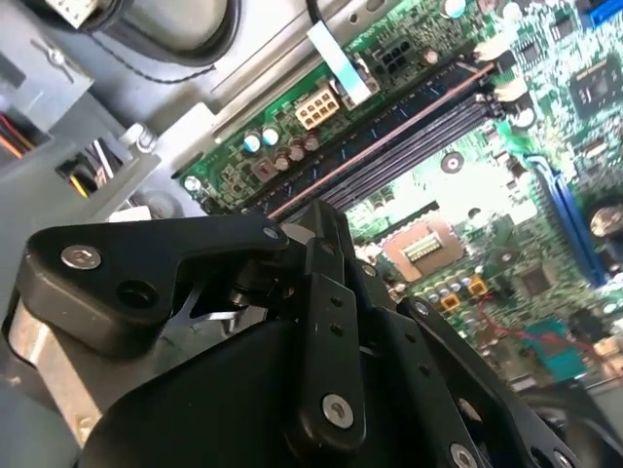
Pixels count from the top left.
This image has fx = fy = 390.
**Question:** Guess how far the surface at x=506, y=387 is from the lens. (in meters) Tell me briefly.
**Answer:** 0.096 m, roughly.

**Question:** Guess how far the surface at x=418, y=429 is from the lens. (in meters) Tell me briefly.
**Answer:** 0.067 m, roughly.

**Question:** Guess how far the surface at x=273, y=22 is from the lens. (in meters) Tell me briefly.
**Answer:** 0.181 m, roughly.

